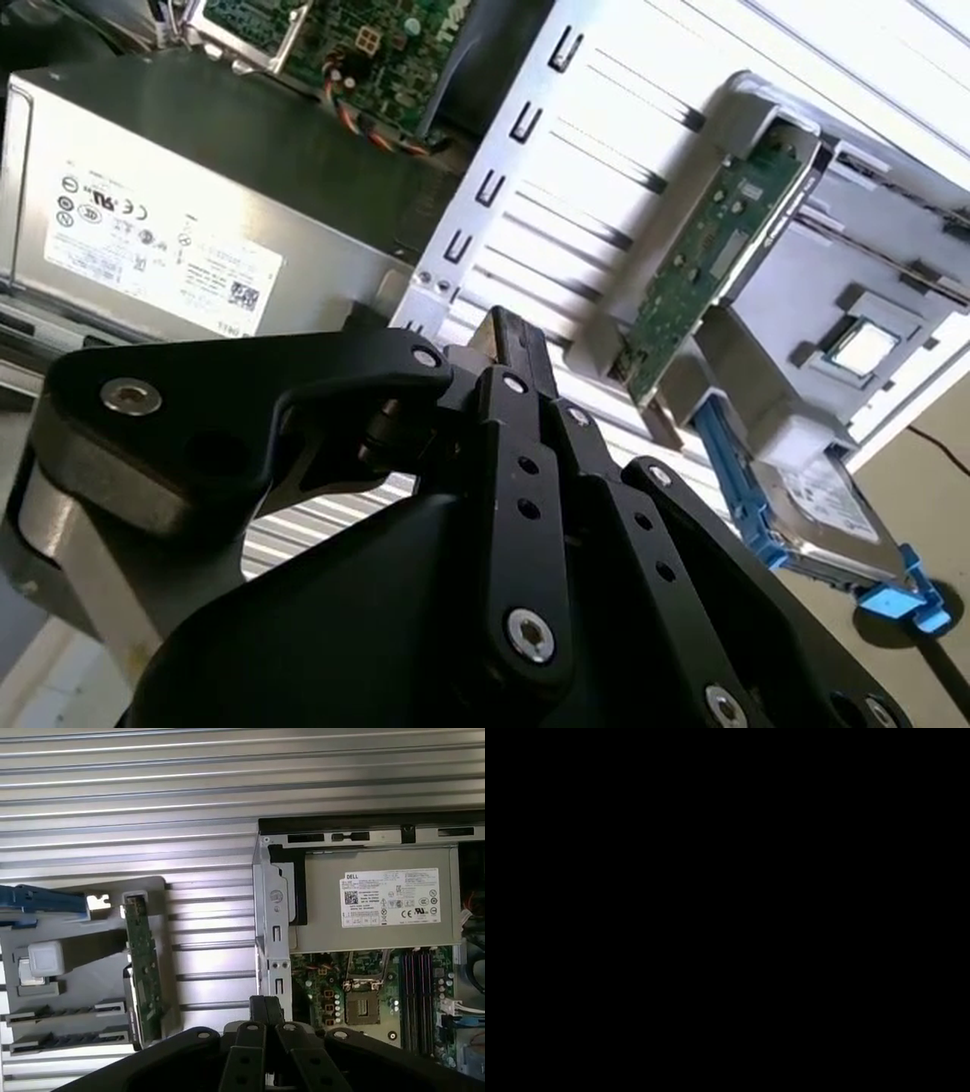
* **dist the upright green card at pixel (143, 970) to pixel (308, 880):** 21 centimetres.
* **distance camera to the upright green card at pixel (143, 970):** 33 centimetres.
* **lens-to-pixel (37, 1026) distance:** 38 centimetres.
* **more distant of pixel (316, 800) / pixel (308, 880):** Pixel (316, 800).
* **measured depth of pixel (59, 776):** 38 centimetres.
